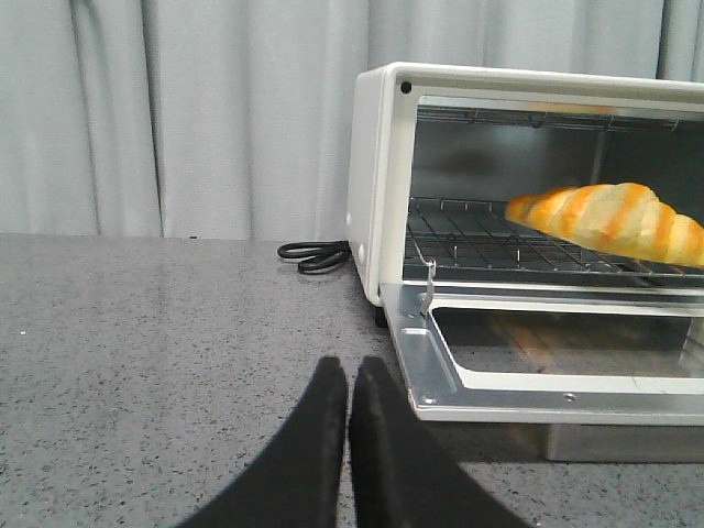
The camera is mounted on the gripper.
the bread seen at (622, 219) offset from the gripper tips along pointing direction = 28 centimeters.
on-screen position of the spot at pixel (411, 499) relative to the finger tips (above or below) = Below.
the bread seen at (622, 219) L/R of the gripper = Right.
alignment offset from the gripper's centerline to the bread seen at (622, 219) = Right by 20 centimeters / down by 5 centimeters.
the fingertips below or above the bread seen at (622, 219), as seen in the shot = Below.
